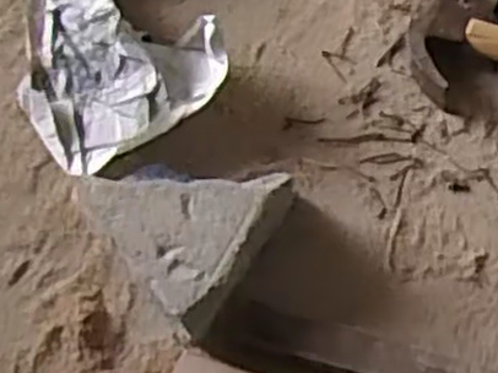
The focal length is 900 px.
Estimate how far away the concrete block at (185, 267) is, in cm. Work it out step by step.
Edges: (77, 193), (294, 193)
Physical span ≈ 15.4 cm
Span in the image = 294 - 77 = 217 px
Depth = focal length · physical span / span in the image = 900 · 15.4 / 217 = 63.9 cm
